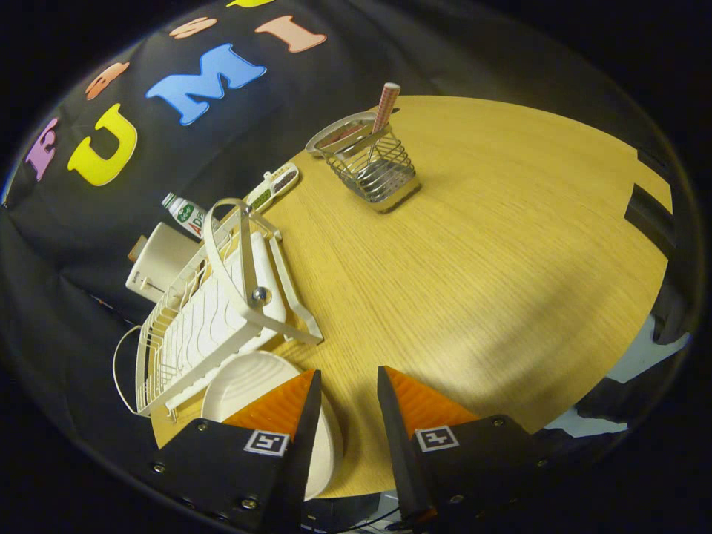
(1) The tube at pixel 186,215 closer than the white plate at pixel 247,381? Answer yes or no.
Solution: no
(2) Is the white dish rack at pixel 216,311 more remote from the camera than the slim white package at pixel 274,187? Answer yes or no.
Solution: no
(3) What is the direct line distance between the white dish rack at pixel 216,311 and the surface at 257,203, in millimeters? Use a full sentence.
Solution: The white dish rack at pixel 216,311 and the surface at 257,203 sit about 286 mm from each other.
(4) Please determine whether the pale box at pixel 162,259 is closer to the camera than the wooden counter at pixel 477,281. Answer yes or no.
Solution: no
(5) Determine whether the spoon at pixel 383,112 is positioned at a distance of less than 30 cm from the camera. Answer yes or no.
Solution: yes
